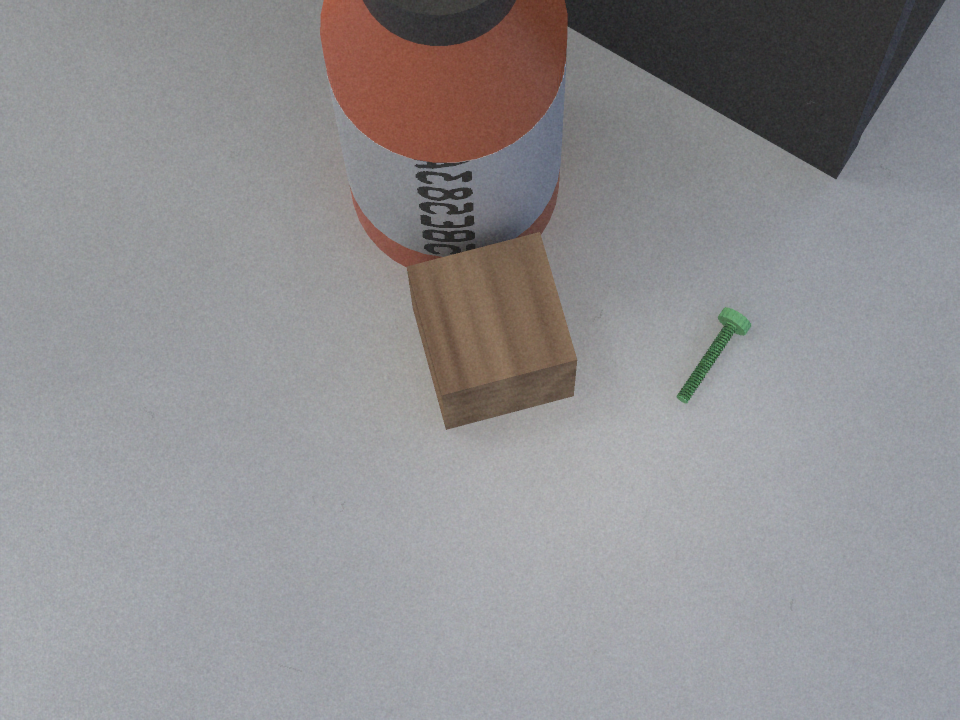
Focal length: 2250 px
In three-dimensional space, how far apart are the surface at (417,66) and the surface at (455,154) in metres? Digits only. 0.026
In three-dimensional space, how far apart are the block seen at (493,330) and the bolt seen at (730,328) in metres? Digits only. 0.057
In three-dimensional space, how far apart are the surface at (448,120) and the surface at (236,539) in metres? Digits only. 0.117
